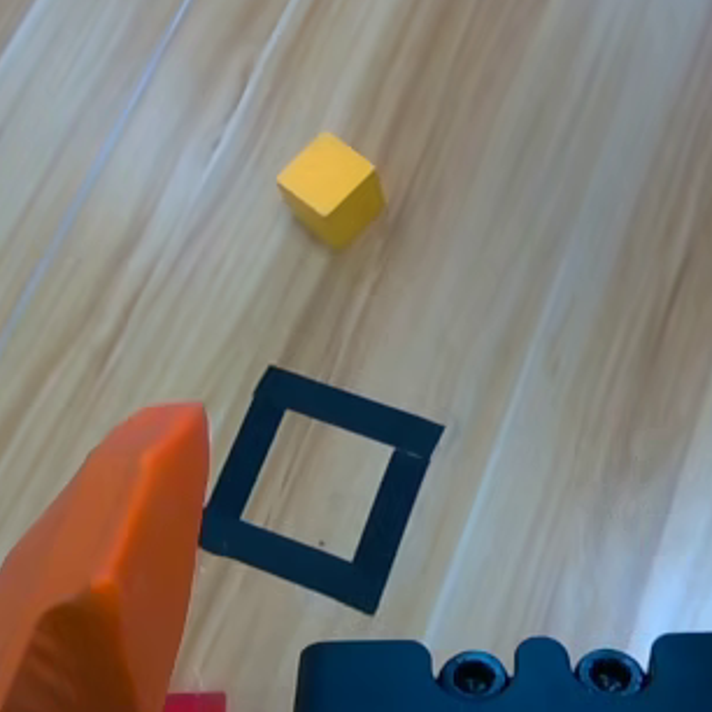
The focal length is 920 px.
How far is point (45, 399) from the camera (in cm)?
50.3
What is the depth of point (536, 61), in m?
0.54
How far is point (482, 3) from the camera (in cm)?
56.0
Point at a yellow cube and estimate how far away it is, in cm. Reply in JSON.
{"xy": [329, 184], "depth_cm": 48.3}
